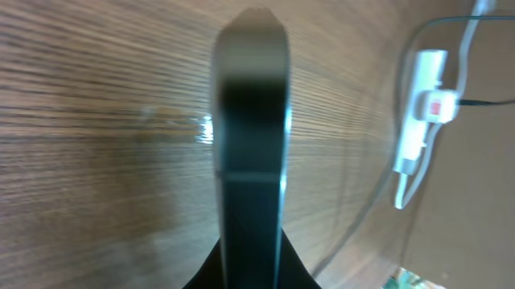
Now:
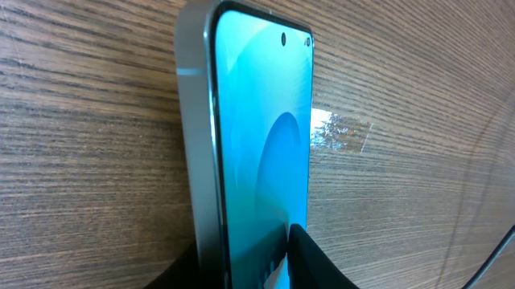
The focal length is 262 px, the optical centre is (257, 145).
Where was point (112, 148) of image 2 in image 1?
[66, 162]
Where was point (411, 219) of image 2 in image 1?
[310, 189]
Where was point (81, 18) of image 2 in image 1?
[33, 62]
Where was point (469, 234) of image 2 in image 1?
[354, 195]
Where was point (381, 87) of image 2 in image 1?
hidden
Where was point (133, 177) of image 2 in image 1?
[85, 182]
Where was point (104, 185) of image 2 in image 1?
[61, 192]
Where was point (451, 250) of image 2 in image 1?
[343, 209]
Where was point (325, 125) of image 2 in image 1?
hidden
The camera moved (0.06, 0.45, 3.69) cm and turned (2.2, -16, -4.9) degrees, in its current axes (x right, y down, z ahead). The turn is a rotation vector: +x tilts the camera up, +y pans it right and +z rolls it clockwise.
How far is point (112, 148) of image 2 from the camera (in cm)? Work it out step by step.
In image 1: (66, 162)
Lens distortion: small
Corrected for the turn = (66, 162) rotated by (-2.2, 16, 4.9) degrees = (160, 158)
Shift in x = 160 - 112 = 48 px
Pixels from centre = 160 - 257 = -97 px
Depth = (focal length × move right - pixels from centre × move ahead) / shift = (262 × 0.06 - (-97) × 3.69) / 48 = (15.72 - (-357.93)) / 48 = 373.65 / 48 = 7.8 cm
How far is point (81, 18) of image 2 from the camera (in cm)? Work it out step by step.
In image 1: (33, 62)
Lens distortion: small
Corrected for the turn = (33, 62) rotated by (-2.2, 16, 4.9) degrees = (145, 73)
Shift in x = 145 - 81 = 64 px
Pixels from centre = 145 - 257 = -112 px
Depth = (focal length × move right - pixels from centre × move ahead) / shift = (262 × 0.06 - (-112) × 3.69) / 64 = (15.72 - (-413.28)) / 64 = 429 / 64 = 6.7 cm
